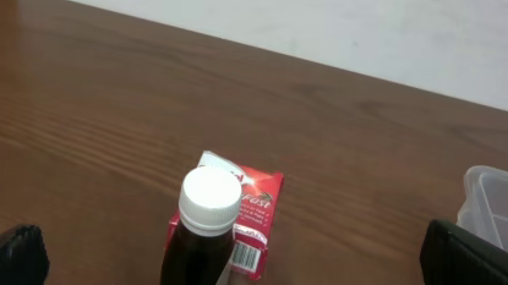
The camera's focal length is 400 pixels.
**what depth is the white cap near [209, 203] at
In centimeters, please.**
18.5 centimeters.

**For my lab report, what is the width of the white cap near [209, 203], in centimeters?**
2.9 centimeters.

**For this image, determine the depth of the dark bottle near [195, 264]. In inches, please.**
7.7 inches.

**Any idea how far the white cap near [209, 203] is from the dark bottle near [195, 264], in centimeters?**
3.6 centimeters.

